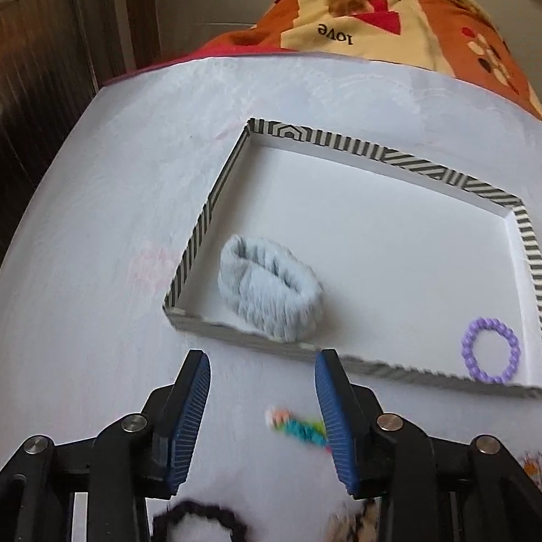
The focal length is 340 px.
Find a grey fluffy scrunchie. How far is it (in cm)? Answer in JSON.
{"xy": [264, 283], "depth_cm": 22.1}
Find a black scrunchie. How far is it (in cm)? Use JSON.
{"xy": [161, 524], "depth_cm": 16.0}
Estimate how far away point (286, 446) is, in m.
0.205
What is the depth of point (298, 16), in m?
0.416
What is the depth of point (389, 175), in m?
0.343
